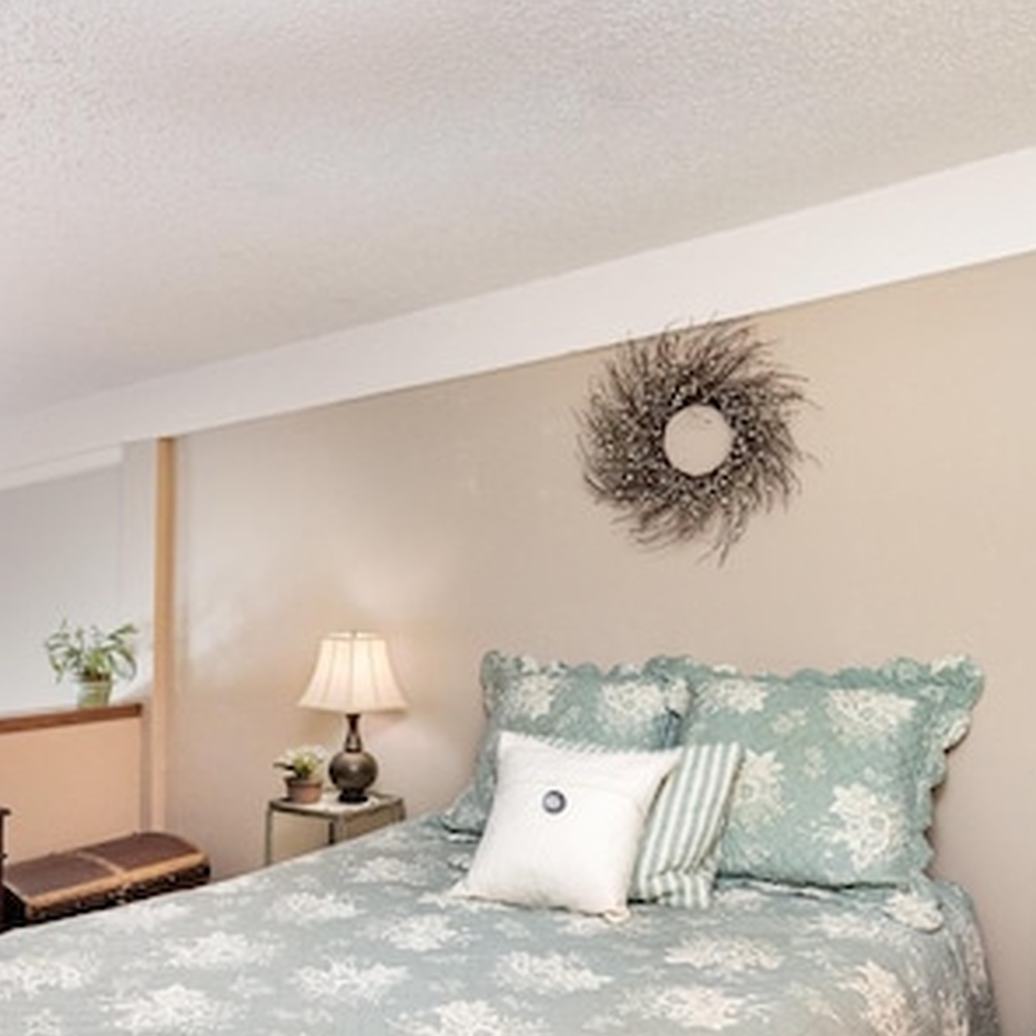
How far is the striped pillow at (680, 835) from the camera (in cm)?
235.0
